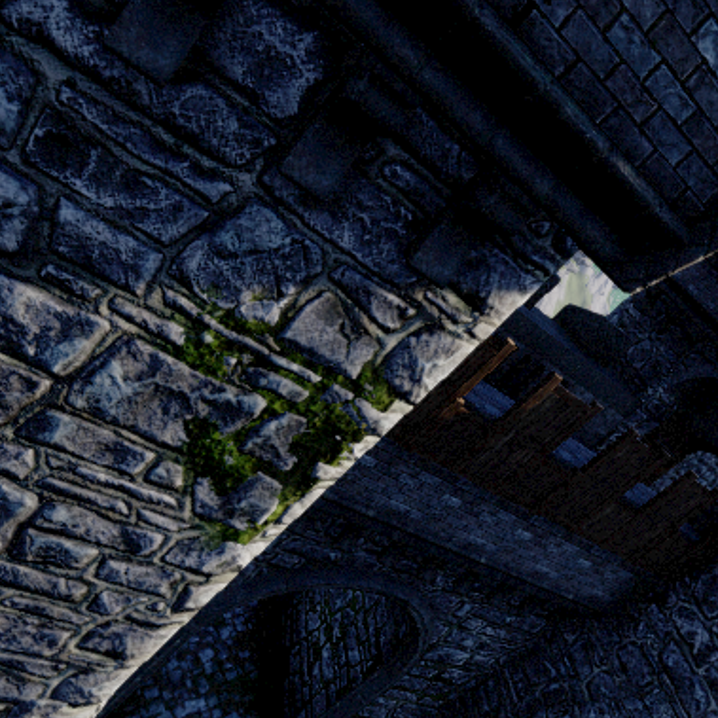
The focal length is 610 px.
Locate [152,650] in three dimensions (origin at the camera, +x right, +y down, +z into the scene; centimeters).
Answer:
(-200, 287, 663)

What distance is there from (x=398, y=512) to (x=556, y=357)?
18.2ft

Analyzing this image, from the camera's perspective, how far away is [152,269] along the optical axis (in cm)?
389

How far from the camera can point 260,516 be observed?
5440 mm

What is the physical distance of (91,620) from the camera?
237 inches

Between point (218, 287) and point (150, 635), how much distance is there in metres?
3.98

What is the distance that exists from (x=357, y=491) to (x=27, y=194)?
7072 millimetres

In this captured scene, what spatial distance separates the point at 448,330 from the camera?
443cm

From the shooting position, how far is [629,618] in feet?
42.3

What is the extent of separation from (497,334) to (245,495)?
8425 millimetres

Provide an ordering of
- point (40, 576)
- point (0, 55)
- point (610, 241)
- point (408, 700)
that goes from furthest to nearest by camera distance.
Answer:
1. point (408, 700)
2. point (40, 576)
3. point (610, 241)
4. point (0, 55)

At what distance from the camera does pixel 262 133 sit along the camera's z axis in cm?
342

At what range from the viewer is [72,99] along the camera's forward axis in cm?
324

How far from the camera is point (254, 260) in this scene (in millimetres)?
3919

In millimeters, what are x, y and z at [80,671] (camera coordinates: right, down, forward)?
(-2621, 2967, 6503)

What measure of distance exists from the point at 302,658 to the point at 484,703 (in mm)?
4994

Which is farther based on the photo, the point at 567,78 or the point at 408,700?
the point at 408,700

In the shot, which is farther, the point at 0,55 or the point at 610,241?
the point at 610,241

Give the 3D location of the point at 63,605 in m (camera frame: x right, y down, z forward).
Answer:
(-2.51, 2.10, 5.83)

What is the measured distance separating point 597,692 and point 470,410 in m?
8.07

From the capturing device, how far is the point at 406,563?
11.9 meters

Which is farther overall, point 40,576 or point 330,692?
point 330,692

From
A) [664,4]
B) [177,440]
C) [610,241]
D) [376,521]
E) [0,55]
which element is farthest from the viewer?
[376,521]
